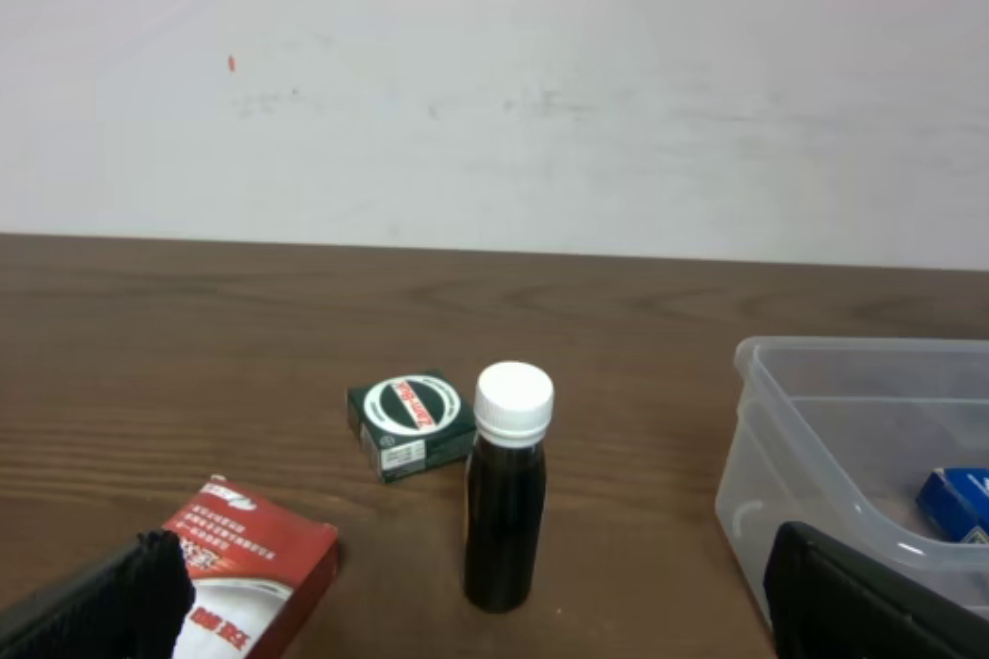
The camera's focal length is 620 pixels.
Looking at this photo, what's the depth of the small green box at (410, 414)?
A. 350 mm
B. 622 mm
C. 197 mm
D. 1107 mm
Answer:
A. 350 mm
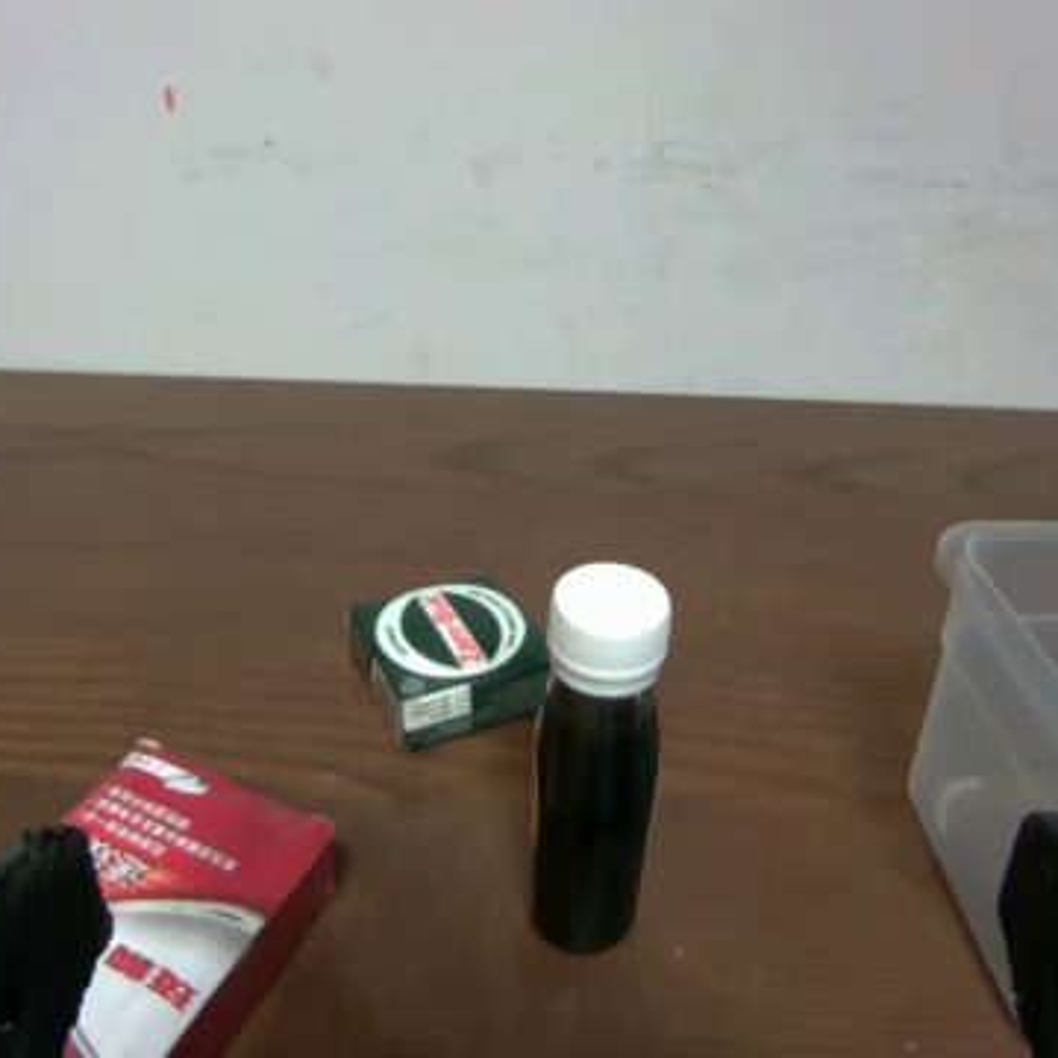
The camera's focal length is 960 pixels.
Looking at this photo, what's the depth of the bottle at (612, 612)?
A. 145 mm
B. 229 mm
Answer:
B. 229 mm
